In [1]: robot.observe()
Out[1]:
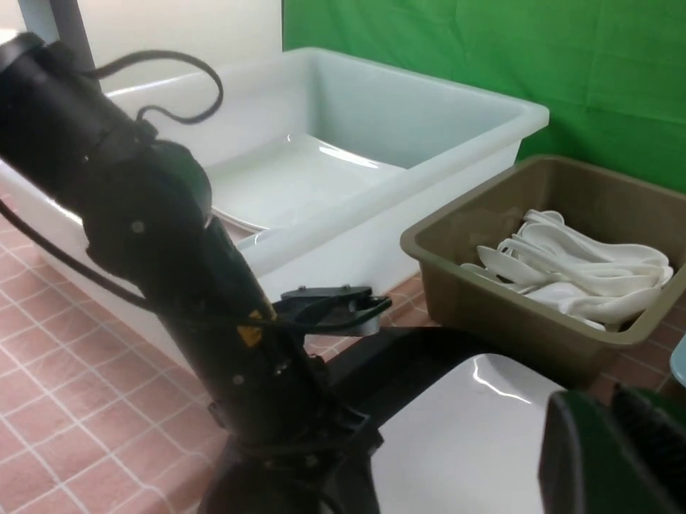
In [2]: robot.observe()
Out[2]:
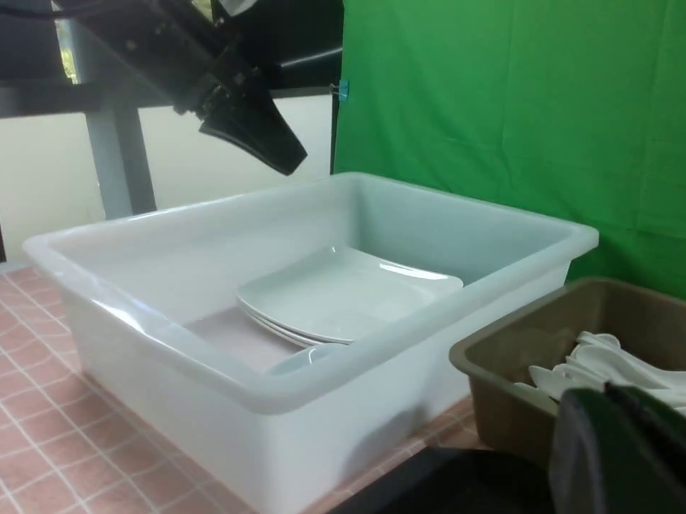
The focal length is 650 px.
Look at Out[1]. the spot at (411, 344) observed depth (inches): 23.1
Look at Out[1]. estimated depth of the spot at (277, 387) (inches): 13.9
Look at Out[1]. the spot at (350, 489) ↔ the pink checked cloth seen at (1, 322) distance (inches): 16.5
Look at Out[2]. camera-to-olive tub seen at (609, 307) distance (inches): 28.3
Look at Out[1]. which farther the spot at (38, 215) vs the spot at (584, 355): spot at (38, 215)
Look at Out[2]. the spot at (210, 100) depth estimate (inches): 17.8
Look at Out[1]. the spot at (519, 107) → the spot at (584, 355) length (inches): 13.0
